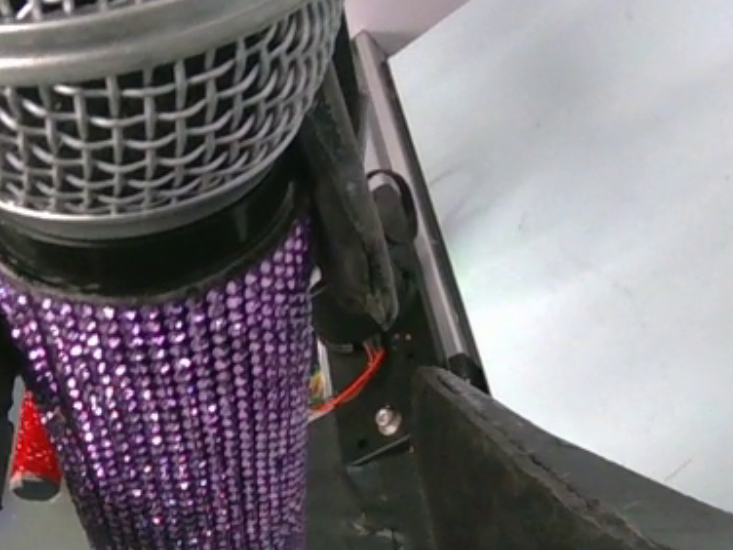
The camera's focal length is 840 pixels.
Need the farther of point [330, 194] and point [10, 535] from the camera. point [10, 535]
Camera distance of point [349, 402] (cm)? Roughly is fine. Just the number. 49
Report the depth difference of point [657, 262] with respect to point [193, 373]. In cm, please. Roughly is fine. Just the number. 34
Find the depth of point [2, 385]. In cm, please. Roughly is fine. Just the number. 10
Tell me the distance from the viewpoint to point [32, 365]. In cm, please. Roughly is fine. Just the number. 10
